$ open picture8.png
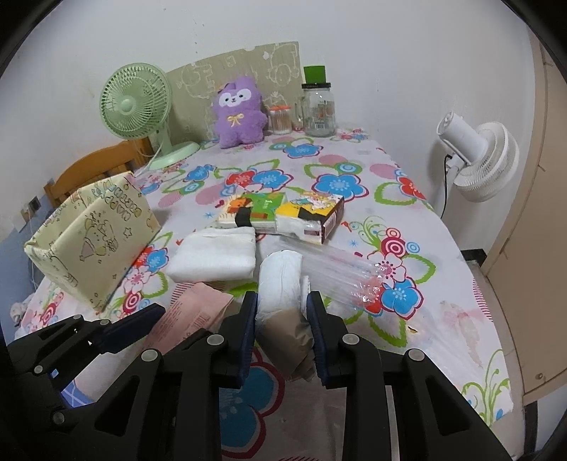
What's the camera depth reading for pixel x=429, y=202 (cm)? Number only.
74.2

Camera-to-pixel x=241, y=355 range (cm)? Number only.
7.3

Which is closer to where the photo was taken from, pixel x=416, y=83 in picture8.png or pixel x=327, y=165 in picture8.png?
pixel x=327, y=165 in picture8.png

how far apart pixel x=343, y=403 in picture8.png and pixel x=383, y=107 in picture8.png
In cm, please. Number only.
73.0

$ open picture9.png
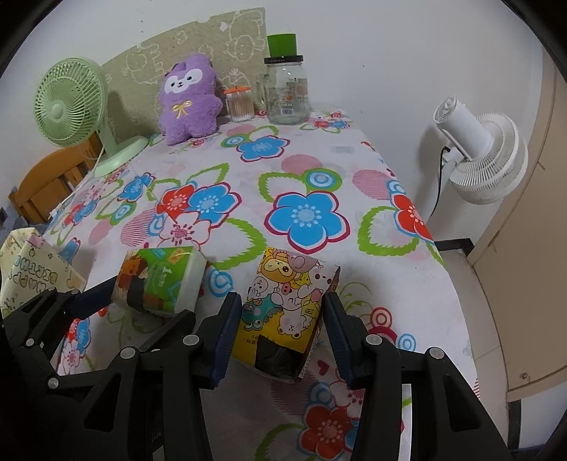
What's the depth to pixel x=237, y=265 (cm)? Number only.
18.2

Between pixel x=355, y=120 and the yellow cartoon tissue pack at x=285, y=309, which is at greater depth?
pixel x=355, y=120

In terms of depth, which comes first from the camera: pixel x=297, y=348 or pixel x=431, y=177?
pixel x=297, y=348

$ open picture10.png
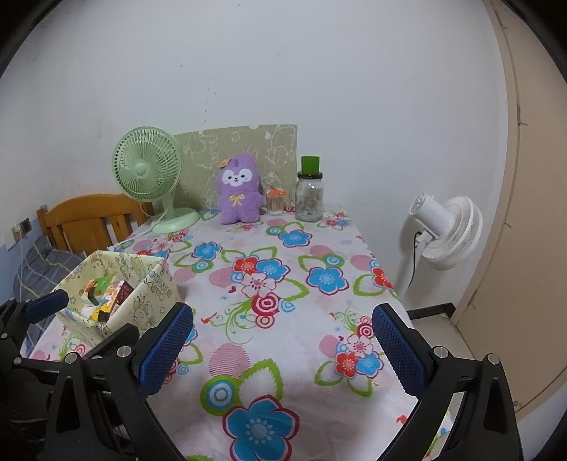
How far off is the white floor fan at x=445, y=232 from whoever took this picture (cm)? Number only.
59.3

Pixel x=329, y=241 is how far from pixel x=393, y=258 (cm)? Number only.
51.6

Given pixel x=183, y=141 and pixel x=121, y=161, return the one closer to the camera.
pixel x=121, y=161

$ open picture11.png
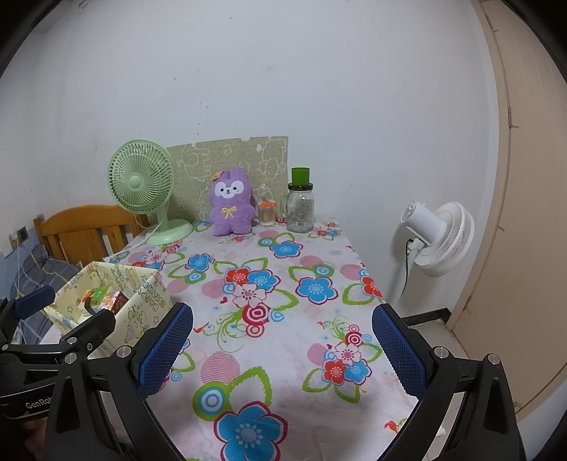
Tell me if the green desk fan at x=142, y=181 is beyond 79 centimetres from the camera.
No.

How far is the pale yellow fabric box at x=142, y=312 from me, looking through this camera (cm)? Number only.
25.3

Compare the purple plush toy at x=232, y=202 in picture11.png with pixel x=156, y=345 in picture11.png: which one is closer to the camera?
pixel x=156, y=345 in picture11.png

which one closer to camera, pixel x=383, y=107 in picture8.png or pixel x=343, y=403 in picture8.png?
pixel x=343, y=403 in picture8.png

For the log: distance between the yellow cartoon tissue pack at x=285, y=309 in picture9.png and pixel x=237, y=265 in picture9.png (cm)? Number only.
7.8

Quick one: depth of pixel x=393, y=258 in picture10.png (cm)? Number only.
87.9

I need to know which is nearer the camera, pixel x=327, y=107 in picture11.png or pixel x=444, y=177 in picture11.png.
pixel x=327, y=107 in picture11.png

